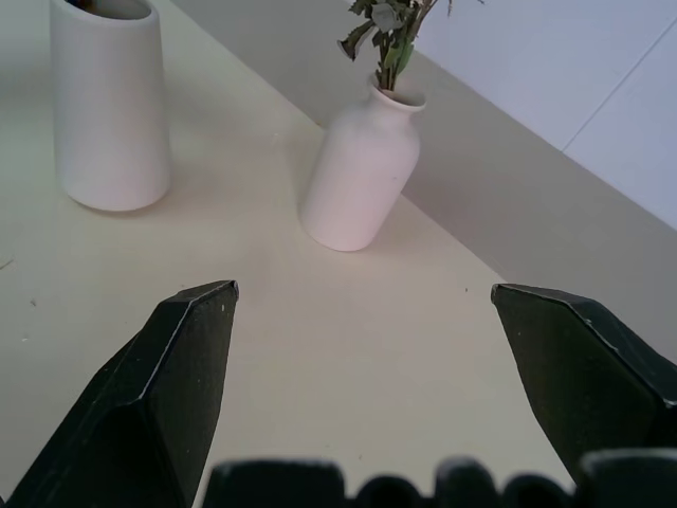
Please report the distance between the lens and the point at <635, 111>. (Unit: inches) Estimated at 23.2 in.
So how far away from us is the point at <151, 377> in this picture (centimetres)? 6.1 cm from the camera.
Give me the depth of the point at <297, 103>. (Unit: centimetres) Roughly 53.8 cm.
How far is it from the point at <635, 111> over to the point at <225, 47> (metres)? The distance is about 0.587 m.
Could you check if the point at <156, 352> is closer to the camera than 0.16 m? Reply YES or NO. YES
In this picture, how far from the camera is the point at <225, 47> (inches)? 22.7 in, roughly.
